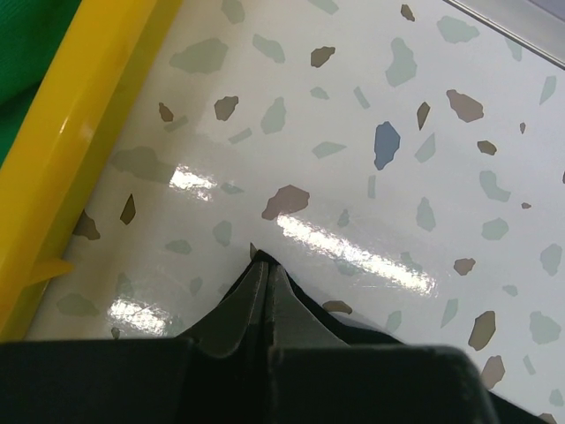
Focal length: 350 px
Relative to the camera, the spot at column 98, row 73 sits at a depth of 87 mm.
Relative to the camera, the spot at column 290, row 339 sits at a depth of 74 mm.
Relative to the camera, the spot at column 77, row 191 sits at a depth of 128 mm.
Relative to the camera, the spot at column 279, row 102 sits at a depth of 152 mm.
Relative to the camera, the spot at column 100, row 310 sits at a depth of 147 mm.
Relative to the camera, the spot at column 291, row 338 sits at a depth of 74 mm.
